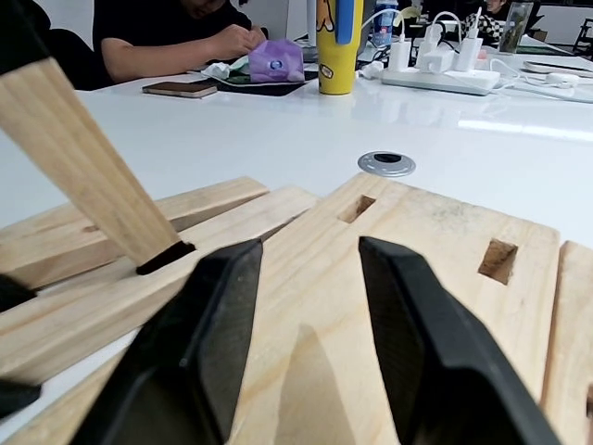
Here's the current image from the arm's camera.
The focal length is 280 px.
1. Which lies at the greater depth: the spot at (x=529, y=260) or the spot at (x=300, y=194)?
The spot at (x=300, y=194), by depth.
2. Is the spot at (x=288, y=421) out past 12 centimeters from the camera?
No
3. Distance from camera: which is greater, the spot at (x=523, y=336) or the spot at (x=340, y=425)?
The spot at (x=523, y=336) is further.
